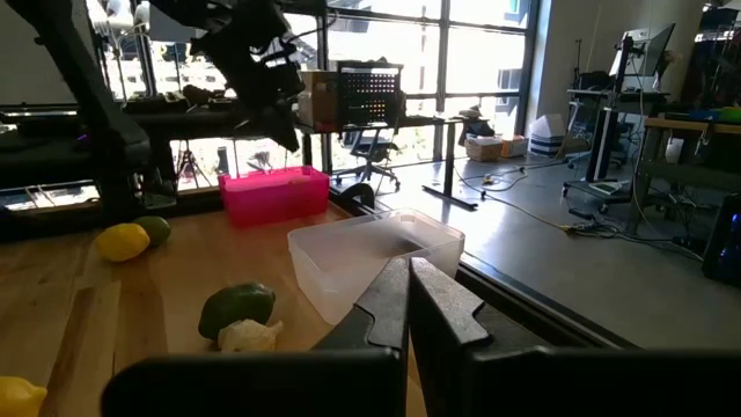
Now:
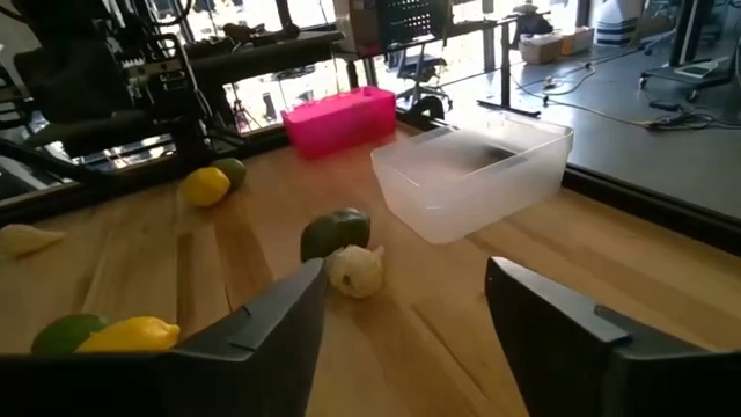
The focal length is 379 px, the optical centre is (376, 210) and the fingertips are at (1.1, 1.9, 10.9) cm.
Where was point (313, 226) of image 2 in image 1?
[216, 296]
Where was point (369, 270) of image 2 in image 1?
[261, 345]
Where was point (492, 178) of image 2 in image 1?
[392, 269]
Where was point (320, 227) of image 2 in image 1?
[222, 299]
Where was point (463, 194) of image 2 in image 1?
[360, 281]
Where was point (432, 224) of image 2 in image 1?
[329, 305]
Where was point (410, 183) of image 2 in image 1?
[314, 267]
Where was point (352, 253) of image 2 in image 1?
[247, 327]
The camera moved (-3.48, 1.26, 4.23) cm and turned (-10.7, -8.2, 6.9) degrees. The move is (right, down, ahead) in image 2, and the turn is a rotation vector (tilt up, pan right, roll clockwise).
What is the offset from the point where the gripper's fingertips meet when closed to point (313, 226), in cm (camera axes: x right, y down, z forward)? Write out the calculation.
Same point in image 1: (216, 296)
Lens distortion: small
With the camera's turn undone = (216, 296) rotated by (10.7, 8.2, -6.9) degrees = (286, 236)
Shift in x = 286 − 313 = -27 px
Pixels from centre = 286 − 376 = -90 px
Depth = (focal length × move right − pixels from centre × move ahead) / shift = (379 × (-3.48) − (-90) × 4.23) / (-27) = (-1318.92 − (-380.7)) / (-27) = -938.22 / (-27) = 34.7 cm
Right of the camera = (x − centre x) × depth / focal length = (313 − 376) × 34.7 / 379 = -5.8 cm
Down from the camera = (y − centre y) × depth / focal length = (226 − 210) × 34.7 / 379 = 1.5 cm
Offset = (right, down, depth) − fingertips = (-5.8, 1.5, 34.7) − (1.1, 1.9, 10.9) = (-6.9, -0.4, 23.8) cm
If I closed now, would that point be between the fingertips? no
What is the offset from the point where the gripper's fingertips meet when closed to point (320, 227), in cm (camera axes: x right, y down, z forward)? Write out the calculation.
Same point in image 1: (222, 299)
Lens distortion: small
With the camera's turn undone = (222, 299) rotated by (10.7, 8.2, -6.9) degrees = (292, 238)
Shift in x = 292 − 320 = -28 px
Pixels from centre = 292 − 376 = -84 px
Depth = (focal length × move right − pixels from centre × move ahead) / shift = (379 × (-3.48) − (-84) × 4.23) / (-28) = (-1318.92 − (-355.32)) / (-28) = -963.6 / (-28) = 34.4 cm
Right of the camera = (x − centre x) × depth / focal length = (320 − 376) × 34.4 / 379 = -5.1 cm
Down from the camera = (y − centre y) × depth / focal length = (227 − 210) × 34.4 / 379 = 1.5 cm
Offset = (right, down, depth) − fingertips = (-5.1, 1.5, 34.4) − (1.1, 1.9, 10.9) = (-6.2, -0.4, 23.5) cm
If I closed now, would that point be between the fingertips? no
